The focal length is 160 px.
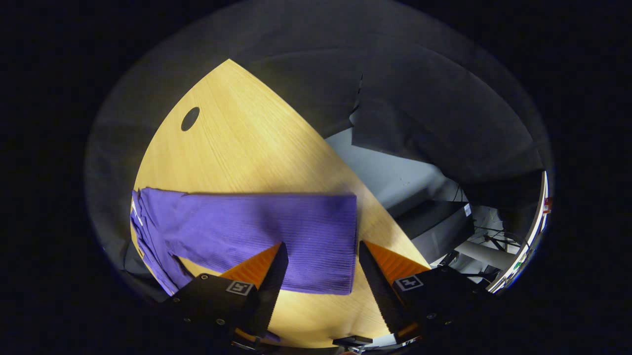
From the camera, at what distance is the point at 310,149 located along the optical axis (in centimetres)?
15.4

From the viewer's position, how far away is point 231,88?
0.19 metres

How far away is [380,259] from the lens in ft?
0.34

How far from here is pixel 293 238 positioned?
0.466ft

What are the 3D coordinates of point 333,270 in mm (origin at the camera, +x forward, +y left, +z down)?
(133, -15, 98)

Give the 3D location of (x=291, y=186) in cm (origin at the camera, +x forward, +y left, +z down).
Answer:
(15.5, 2.5, 0.5)

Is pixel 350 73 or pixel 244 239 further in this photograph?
pixel 350 73

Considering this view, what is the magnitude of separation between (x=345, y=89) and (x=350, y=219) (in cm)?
52.0

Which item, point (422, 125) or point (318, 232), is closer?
point (318, 232)

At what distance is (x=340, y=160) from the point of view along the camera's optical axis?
14.7 cm

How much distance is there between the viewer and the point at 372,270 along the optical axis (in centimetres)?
9.8

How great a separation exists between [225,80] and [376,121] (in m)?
0.61

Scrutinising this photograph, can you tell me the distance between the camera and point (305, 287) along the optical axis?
135 millimetres

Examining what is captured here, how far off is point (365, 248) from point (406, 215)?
0.63m

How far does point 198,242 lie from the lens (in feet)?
0.56

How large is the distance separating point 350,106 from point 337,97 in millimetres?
94

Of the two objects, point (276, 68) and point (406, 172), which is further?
point (406, 172)
